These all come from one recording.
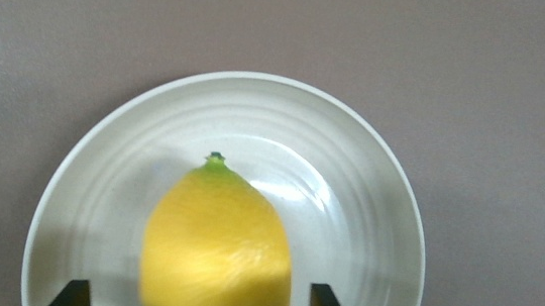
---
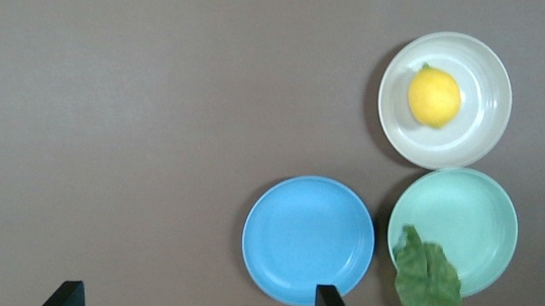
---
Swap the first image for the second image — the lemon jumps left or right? Right
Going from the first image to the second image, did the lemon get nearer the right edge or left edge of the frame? Right edge
